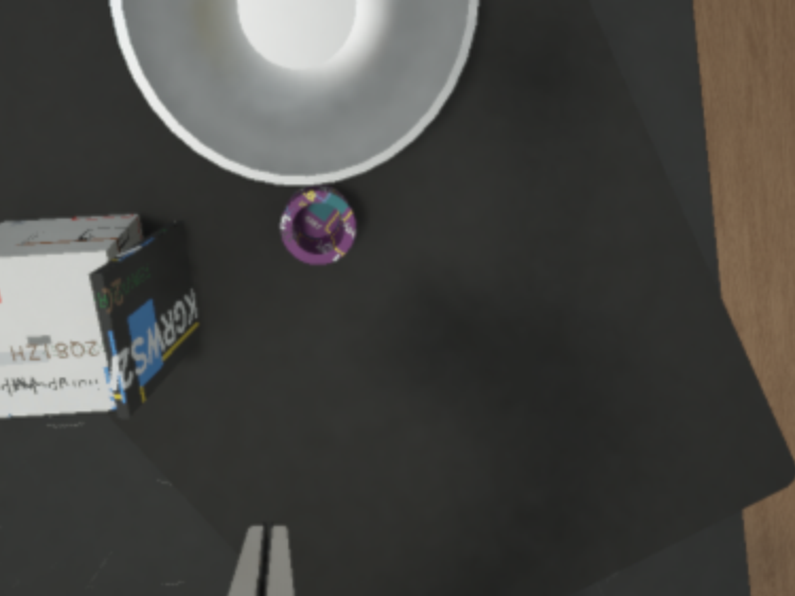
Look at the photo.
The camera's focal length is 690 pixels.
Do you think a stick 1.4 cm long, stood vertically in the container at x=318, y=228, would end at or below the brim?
Yes.
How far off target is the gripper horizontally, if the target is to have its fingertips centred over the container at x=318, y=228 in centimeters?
1.8 cm.
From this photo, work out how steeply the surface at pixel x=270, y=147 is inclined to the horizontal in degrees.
67 deg.
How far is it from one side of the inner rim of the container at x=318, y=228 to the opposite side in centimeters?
2.3 cm.
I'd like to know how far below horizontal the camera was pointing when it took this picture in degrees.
68 deg.
